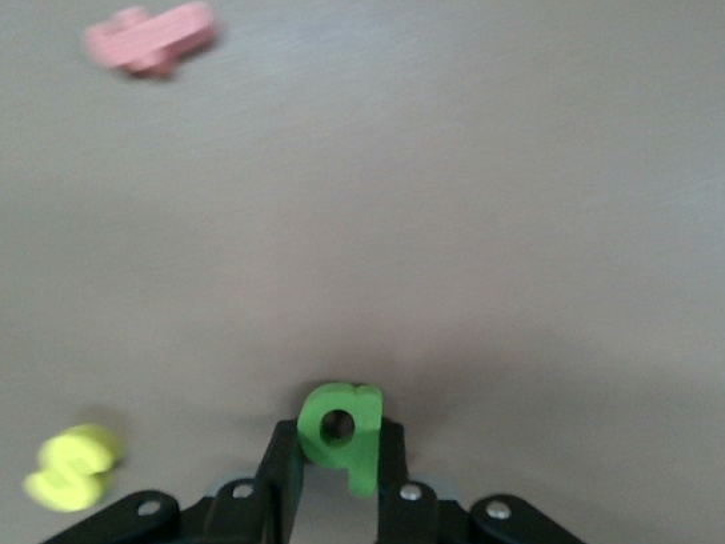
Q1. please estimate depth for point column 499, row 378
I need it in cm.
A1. 15.7 cm.

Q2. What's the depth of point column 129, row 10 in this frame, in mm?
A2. 154 mm.

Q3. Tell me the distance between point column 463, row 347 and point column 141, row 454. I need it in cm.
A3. 10.8 cm.

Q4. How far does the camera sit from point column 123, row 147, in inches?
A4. 6.2 in.

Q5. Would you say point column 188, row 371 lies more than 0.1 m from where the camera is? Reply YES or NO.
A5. YES.

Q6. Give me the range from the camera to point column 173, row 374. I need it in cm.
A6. 16.4 cm.

